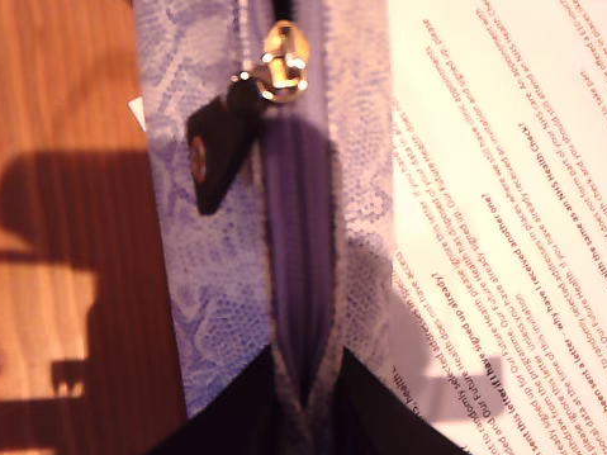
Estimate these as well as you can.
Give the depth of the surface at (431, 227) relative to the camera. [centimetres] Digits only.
19.4
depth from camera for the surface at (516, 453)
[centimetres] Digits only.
18.8
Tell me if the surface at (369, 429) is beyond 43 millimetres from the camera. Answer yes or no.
Yes
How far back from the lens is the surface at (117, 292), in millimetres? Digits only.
174
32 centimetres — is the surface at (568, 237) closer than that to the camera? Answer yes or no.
Yes
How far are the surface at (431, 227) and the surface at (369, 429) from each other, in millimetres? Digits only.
114
